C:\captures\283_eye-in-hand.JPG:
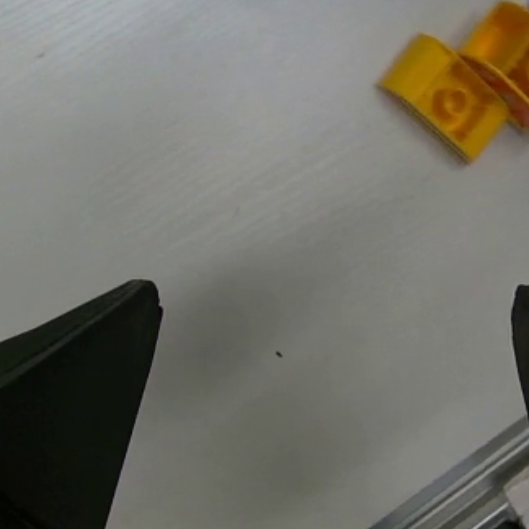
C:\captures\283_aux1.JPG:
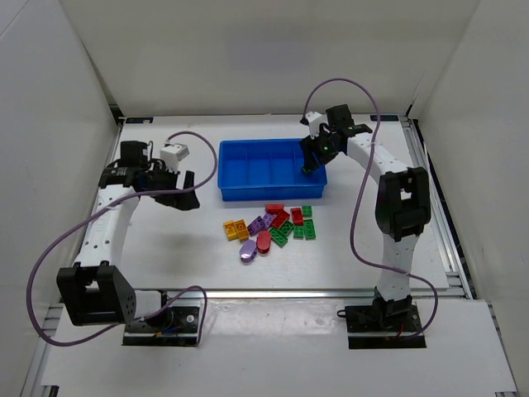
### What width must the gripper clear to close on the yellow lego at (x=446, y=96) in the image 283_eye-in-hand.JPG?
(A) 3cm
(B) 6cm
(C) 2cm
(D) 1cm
A

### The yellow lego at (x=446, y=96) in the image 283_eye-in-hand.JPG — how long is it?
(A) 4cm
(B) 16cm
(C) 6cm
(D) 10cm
C

